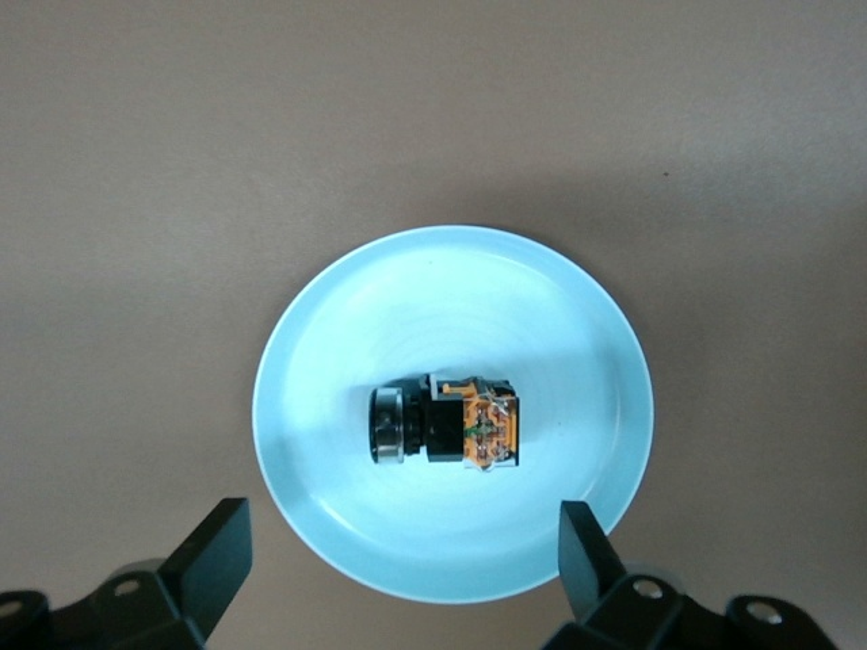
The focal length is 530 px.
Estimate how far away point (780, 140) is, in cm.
23.6
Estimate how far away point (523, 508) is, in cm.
26.8
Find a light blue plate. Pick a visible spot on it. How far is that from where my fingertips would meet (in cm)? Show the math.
Where the fingertips would meet: pixel (404, 529), depth: about 16.4 cm
Light blue plate: pixel (446, 305), depth: about 24.6 cm
Ahead = object depth - fingertip depth = 24.6 - 16.4 = 8.2 cm
Right of the fingertips: about 1.4 cm
Down from the fingertips: about -7.4 cm
Distance = sqrt(ahead^2 + right^2 + down^2) = sqrt(8.2^2 + 1.4^2 + (-7.4)^2) = 11.1 cm
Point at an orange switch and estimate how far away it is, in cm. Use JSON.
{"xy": [446, 421], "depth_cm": 23.0}
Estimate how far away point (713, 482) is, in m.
0.270
